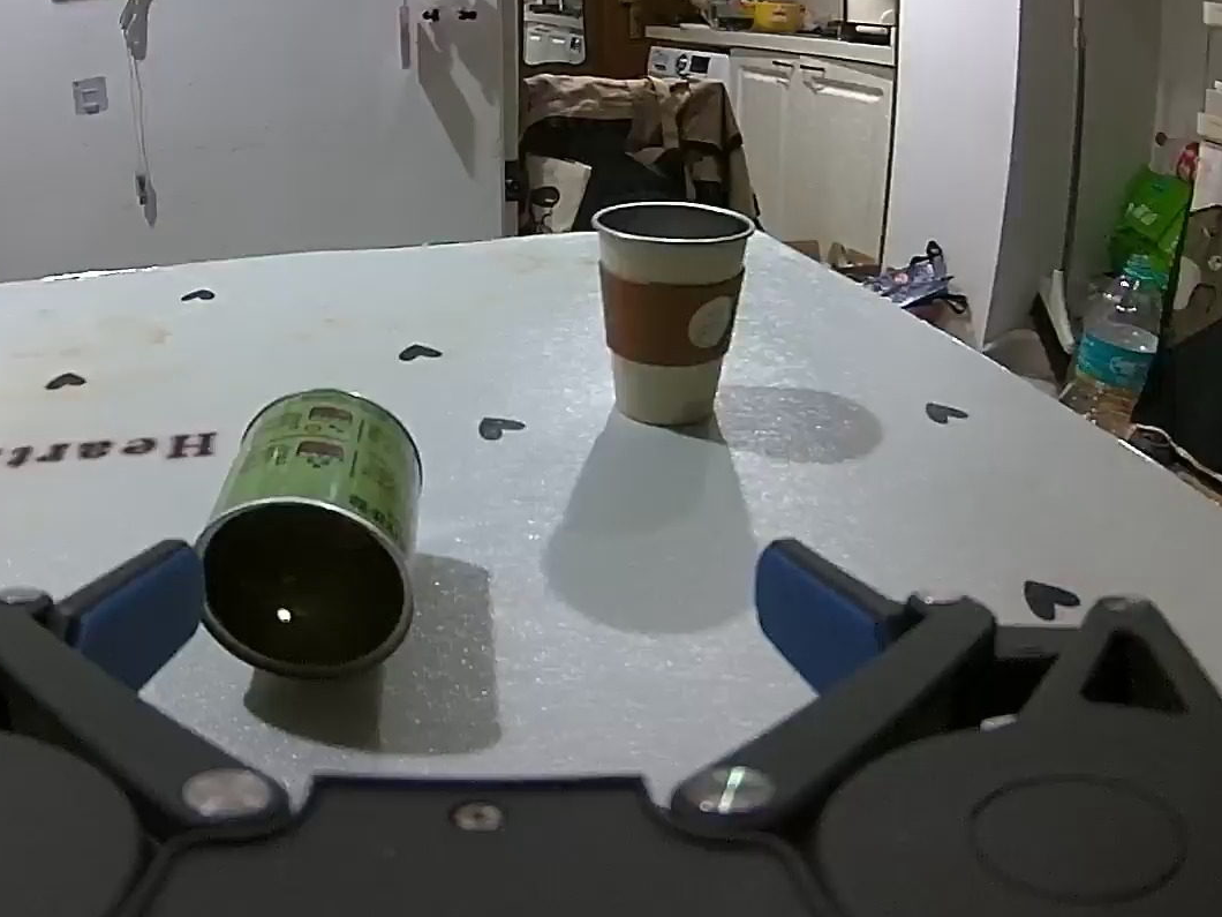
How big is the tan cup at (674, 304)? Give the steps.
Physical size ≈ 12.2 cm
Edge pixels: (674, 202), (674, 425)
Apparent size = 425 - 202 = 223 px
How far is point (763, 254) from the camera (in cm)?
73.0
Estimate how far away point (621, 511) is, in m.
0.37
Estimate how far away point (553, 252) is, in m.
0.75
